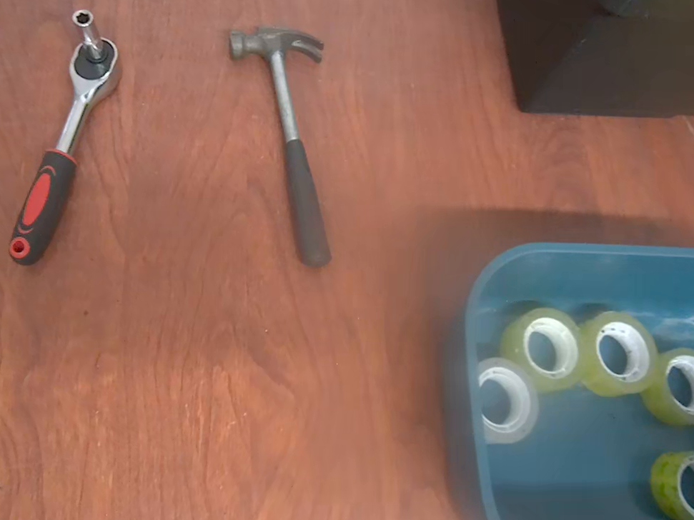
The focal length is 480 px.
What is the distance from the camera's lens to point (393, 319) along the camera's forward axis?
0.310 meters

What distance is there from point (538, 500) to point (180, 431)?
8.51 inches

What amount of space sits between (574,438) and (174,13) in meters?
0.390

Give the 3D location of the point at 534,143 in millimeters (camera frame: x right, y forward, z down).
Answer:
(140, 381, -80)

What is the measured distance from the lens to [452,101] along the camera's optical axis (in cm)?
38.0

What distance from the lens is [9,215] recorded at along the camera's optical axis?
28.7 cm

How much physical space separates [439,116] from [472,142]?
3.0 cm

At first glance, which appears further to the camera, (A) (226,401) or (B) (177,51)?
(B) (177,51)

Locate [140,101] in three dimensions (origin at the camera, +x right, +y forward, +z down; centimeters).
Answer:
(-14.3, 33.1, -10.1)

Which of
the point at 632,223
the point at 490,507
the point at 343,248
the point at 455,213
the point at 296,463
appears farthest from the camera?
the point at 632,223

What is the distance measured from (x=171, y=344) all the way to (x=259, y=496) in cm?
9.7

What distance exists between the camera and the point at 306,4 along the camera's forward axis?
38.9 cm

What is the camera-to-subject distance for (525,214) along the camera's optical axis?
357 millimetres

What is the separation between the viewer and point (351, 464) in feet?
0.901

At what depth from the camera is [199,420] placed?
0.876ft

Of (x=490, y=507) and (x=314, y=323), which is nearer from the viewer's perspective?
(x=490, y=507)

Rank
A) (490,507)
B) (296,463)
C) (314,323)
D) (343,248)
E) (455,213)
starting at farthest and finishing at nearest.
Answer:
(455,213) → (343,248) → (314,323) → (296,463) → (490,507)

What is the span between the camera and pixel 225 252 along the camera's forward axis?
0.305 m

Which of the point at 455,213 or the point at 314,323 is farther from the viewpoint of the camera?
the point at 455,213

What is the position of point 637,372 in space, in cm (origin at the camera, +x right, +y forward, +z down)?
(18.2, 31.0, 6.8)

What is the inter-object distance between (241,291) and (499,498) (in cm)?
19.5

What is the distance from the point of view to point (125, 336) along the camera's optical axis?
10.84 inches

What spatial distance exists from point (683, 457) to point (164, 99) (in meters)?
0.398
